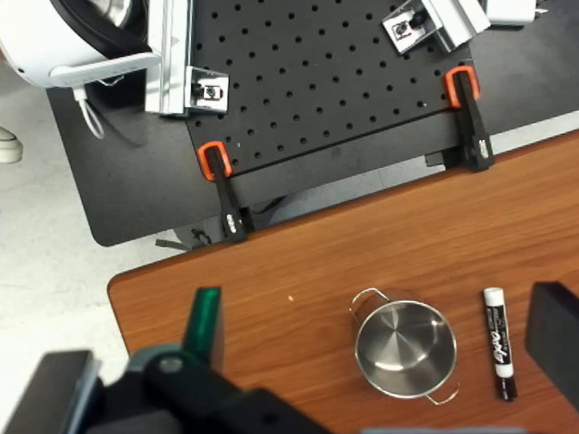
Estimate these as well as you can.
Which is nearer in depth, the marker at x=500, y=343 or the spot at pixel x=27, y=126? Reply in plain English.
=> It's the marker at x=500, y=343.
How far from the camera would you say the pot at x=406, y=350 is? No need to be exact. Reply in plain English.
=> 0.61 m from the camera.
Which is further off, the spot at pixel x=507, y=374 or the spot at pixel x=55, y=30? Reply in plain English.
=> It would be the spot at pixel x=507, y=374.
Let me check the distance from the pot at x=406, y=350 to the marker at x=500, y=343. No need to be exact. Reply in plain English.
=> About 0.10 m, straight-line.
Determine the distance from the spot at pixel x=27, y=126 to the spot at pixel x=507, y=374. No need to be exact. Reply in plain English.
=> It comes to 1.35 m.
